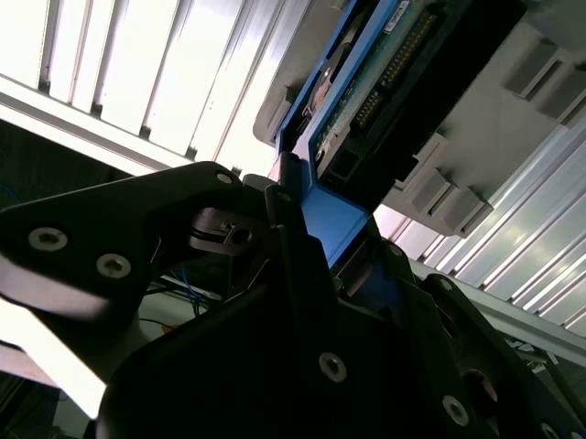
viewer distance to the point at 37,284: 0.062 m
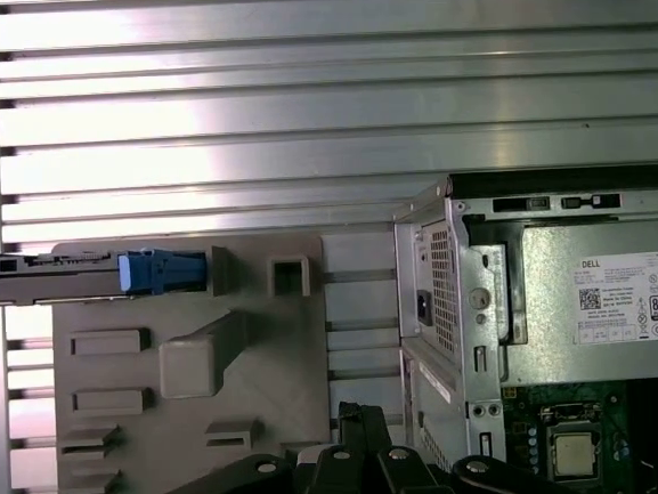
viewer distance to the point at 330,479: 0.096 m
